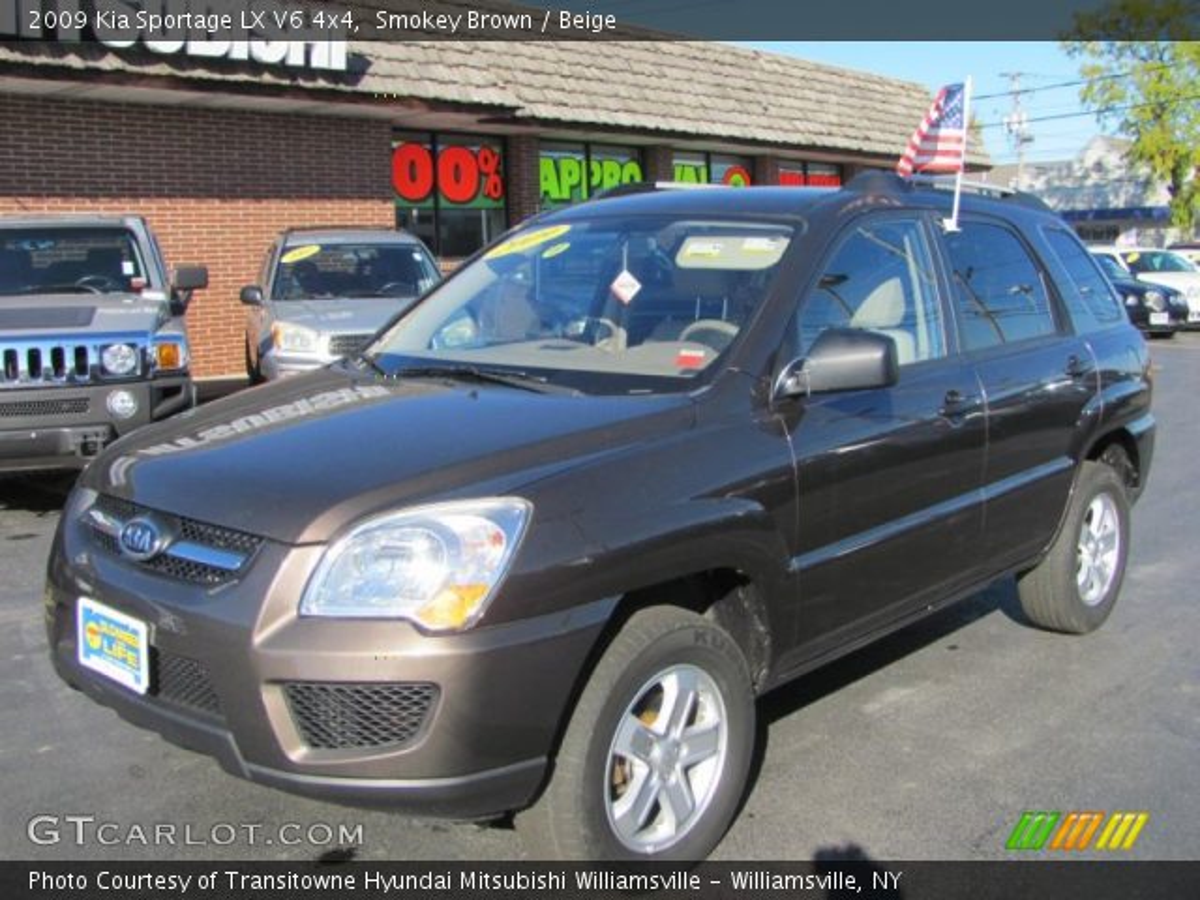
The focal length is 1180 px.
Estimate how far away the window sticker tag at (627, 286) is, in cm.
398.8
